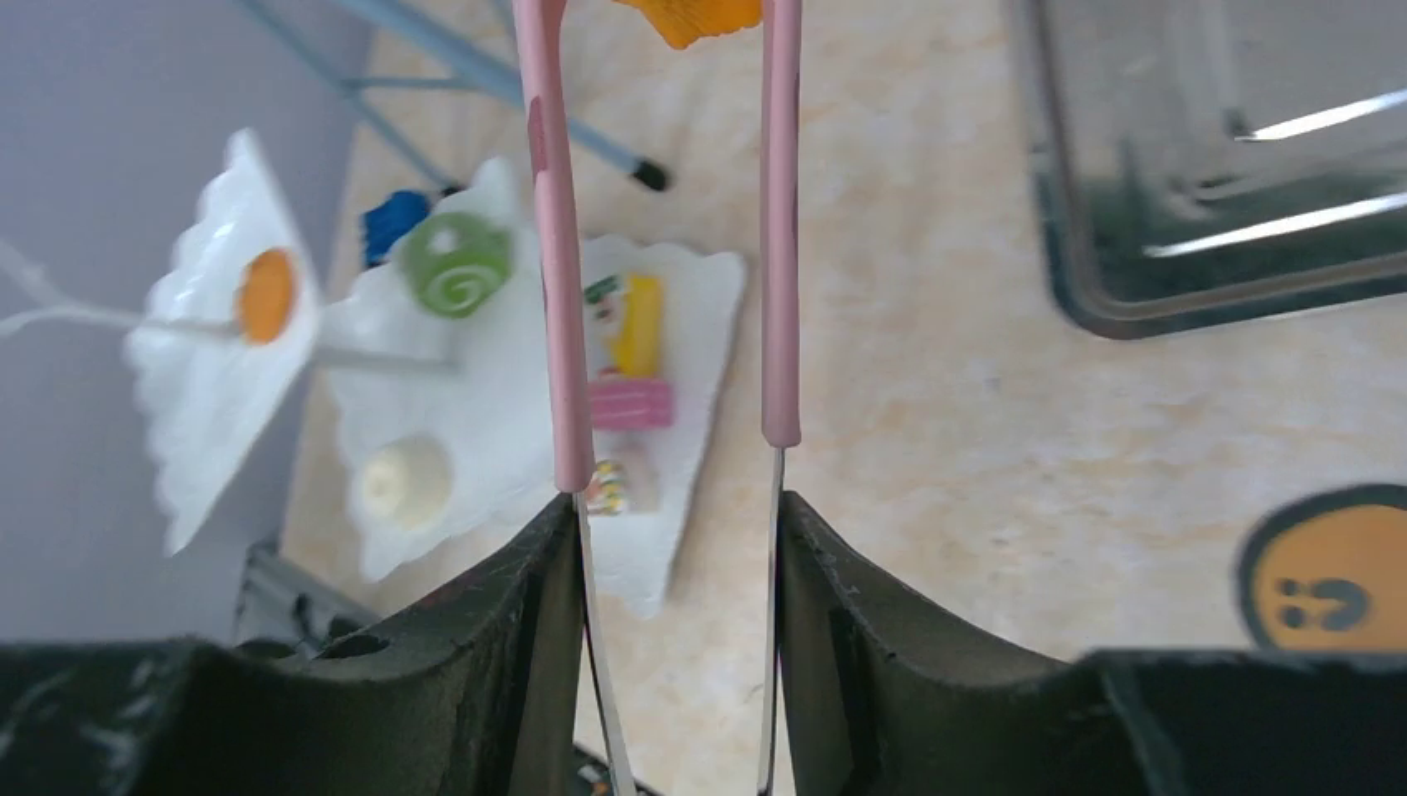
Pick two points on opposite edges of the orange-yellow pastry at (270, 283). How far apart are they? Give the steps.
Actual span ≈ 4.4 cm
Endpoints: (253, 343), (281, 249)
Span in pixels = √((281 − 253)² + (343 − 249)²) = 98 px
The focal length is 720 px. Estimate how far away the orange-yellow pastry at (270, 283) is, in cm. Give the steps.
Depth = focal length × actual span ÷ span in pixels = 720 × 4.4 ÷ 98 = 32.3 cm
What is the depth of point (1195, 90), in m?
0.340
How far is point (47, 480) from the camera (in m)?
0.676
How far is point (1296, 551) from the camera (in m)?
0.300
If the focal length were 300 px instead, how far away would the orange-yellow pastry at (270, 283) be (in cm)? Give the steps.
Depth = focal length × actual span ÷ span in pixels = 300 × 4.4 ÷ 98 = 13.5 cm
